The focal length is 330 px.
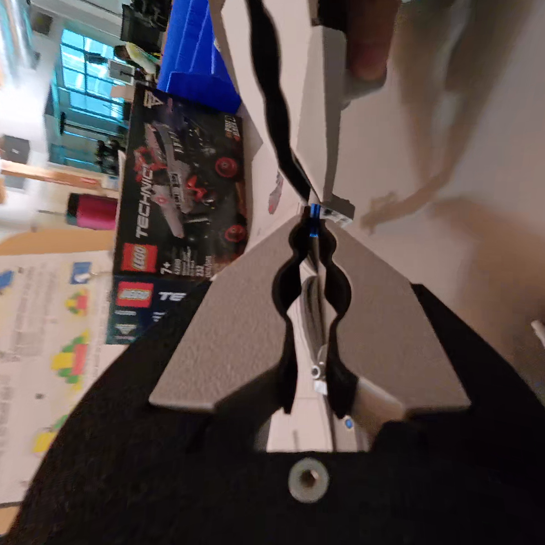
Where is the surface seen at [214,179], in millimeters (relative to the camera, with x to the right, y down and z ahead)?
(-69, -121, 425)

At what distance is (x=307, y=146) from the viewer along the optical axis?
0.13 meters

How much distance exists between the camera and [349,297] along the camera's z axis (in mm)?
91

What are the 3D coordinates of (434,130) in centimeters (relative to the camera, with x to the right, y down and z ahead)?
(8.8, -7.6, 16.2)

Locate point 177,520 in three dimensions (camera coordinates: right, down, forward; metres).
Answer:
(-0.012, 0.034, 0.050)

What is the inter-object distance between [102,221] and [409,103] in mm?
559

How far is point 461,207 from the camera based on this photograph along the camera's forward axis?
5.72 inches

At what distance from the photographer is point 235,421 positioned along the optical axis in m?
0.07

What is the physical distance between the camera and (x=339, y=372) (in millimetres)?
72

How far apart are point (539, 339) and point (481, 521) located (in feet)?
0.32

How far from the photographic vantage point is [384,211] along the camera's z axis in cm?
19.3

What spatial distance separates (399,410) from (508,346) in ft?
0.30

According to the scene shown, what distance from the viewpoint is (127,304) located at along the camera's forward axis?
1.184 feet

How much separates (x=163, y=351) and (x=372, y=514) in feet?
0.17

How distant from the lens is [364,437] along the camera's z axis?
18.9 cm

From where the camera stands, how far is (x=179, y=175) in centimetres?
40.5
